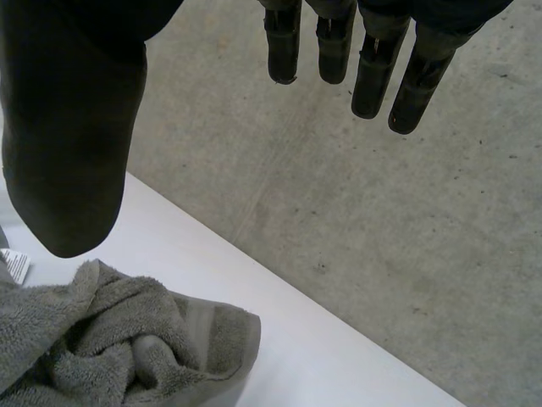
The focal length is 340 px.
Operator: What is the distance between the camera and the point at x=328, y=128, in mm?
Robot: 710 millimetres
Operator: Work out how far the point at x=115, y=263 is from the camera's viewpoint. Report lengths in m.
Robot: 0.511 metres
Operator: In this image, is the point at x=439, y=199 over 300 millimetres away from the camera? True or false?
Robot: True
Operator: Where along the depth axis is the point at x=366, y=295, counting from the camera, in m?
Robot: 0.696 metres
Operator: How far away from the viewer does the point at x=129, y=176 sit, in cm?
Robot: 88.1 centimetres
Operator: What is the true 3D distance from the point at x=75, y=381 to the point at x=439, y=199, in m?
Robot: 0.629 metres
